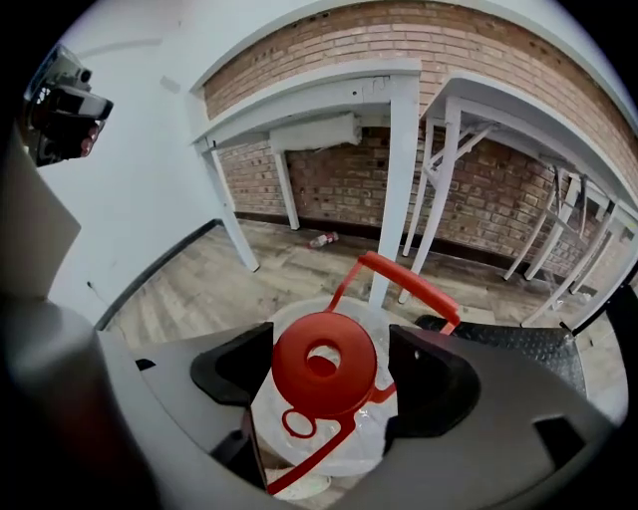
pixel (240, 265) observed depth (millimetres)	948
pixel (372, 274) camera depth (millimetres)	784
pixel (369, 198)–pixel (240, 265) distance (millimetres)	948
farthest of pixel (311, 129) and pixel (240, 253)	pixel (240, 253)
depth of pixel (346, 191) (millimetres)	912
pixel (327, 222) vs pixel (369, 198) farther	pixel (327, 222)
d(pixel (327, 222), pixel (346, 191)) (millimetres)	283
